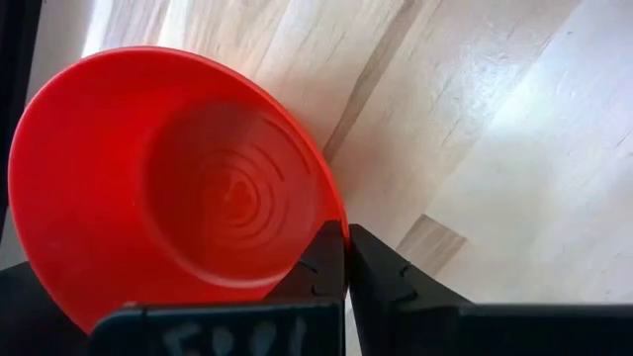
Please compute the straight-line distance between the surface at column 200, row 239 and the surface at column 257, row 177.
~43mm
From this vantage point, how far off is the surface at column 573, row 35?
~106mm
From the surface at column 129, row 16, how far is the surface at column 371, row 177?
~119mm
